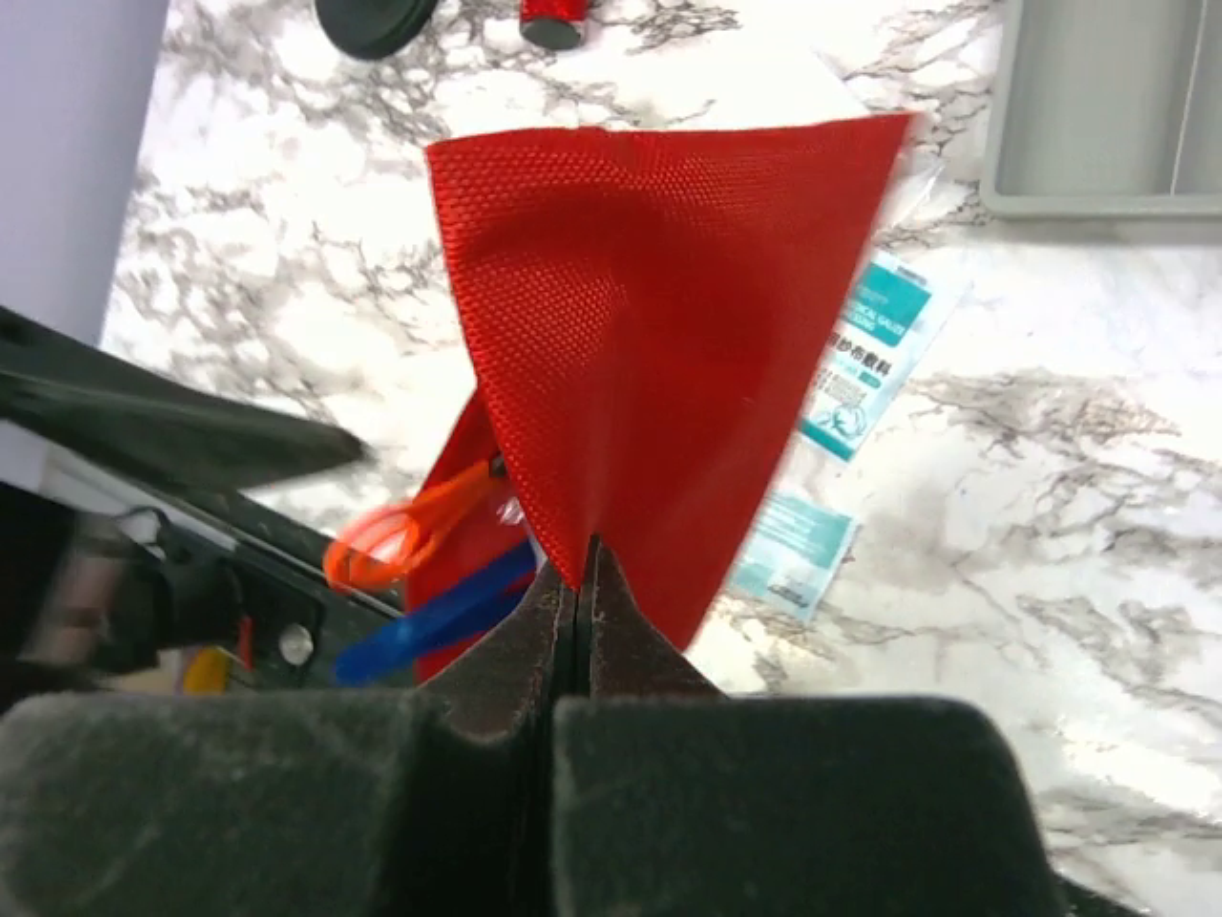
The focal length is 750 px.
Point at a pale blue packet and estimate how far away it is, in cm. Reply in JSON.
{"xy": [791, 554], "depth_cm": 39.6}
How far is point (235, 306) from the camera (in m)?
0.604
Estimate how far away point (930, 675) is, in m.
0.365
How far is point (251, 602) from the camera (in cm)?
57.2
